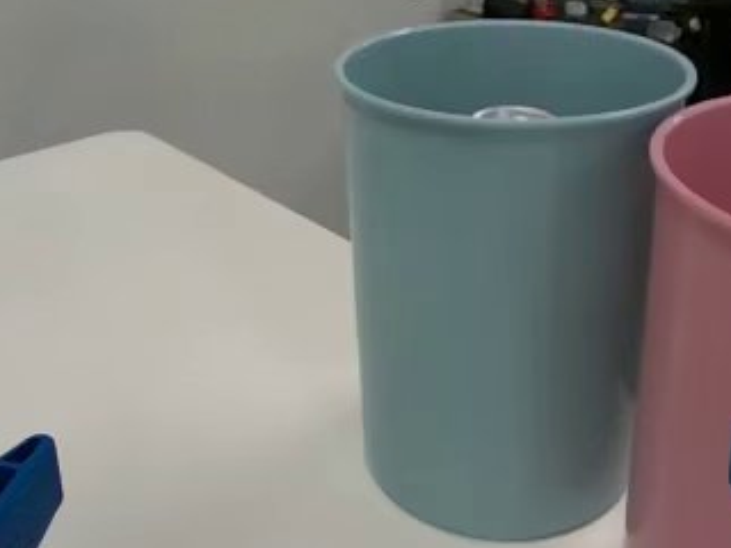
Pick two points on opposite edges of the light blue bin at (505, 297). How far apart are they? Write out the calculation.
Real span ≈ 26.5 cm
Edge pixels: (516, 23), (516, 540)
Span in the image = 540 − 23 = 517 px
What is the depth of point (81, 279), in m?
0.68
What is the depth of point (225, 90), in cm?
167.3
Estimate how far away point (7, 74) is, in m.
1.40
